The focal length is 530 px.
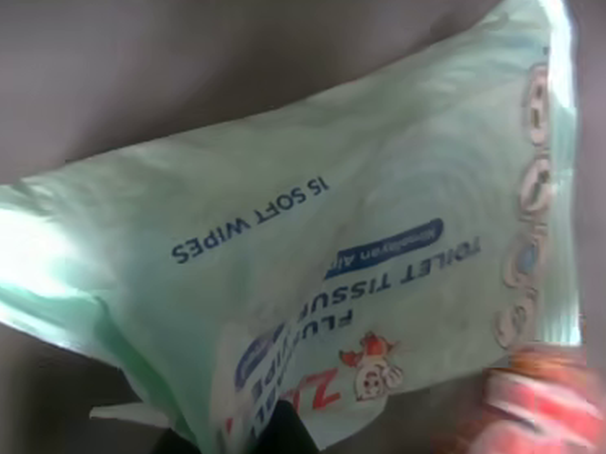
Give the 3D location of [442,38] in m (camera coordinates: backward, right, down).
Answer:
(-0.178, 0.043, -0.060)

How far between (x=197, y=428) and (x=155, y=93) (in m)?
0.084

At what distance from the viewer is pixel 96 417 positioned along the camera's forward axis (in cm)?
11.9

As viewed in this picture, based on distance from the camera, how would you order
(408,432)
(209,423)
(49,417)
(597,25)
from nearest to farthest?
(209,423) < (49,417) < (408,432) < (597,25)

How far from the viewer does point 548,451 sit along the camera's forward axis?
6.50 inches

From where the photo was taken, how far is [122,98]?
12.3cm

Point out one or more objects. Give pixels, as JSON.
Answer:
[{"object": "wipes pack", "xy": [320, 261]}]

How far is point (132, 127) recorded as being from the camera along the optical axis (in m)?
0.124

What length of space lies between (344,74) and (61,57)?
0.079 meters

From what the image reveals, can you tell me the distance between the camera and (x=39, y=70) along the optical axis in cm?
11.2

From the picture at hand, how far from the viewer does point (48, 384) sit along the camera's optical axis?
0.371ft

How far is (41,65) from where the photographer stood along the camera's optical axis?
112mm

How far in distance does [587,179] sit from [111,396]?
0.188m

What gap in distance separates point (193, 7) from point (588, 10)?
0.148 m

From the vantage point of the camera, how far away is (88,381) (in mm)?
118

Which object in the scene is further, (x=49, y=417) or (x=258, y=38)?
(x=258, y=38)

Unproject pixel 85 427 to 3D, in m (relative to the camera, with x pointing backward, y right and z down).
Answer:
(-0.117, -0.051, 0.047)
